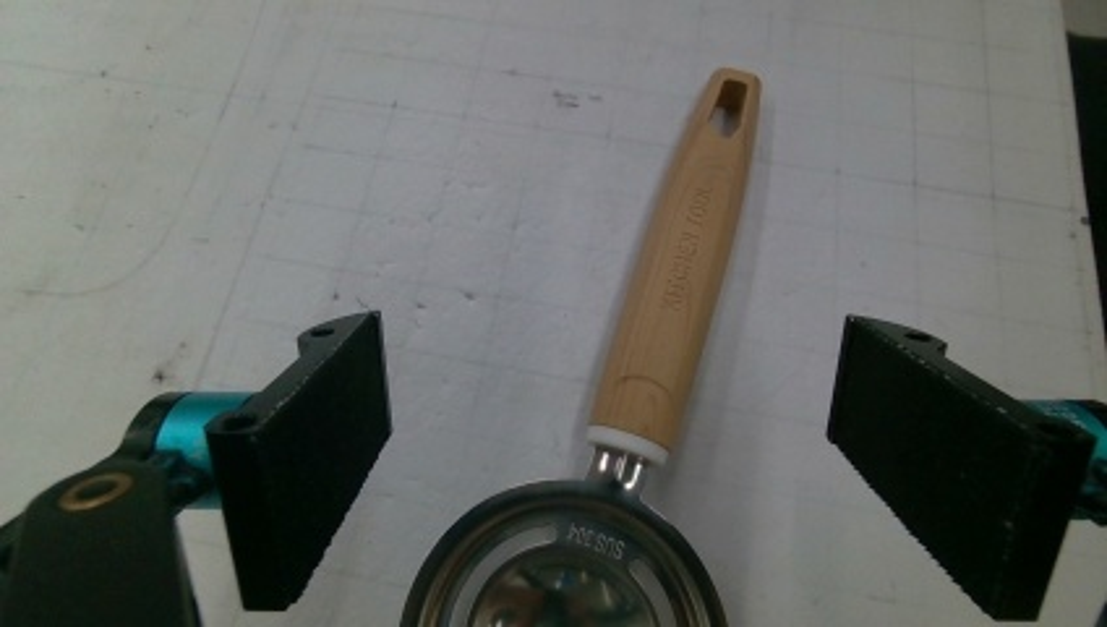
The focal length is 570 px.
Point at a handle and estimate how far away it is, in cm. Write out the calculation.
Position in the image: (661, 327)
Edge pixels: (642, 250), (722, 273)
Size in the image = √((722 − 642)² + (273 − 250)²) = 83 px
Actual size ≈ 2.2 cm
Distance = focal length × actual size / size in the image = 570 × 2.2 / 83 = 15.1 cm
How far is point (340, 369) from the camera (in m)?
0.09
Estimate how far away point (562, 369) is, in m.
0.16
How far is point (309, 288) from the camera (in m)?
0.17
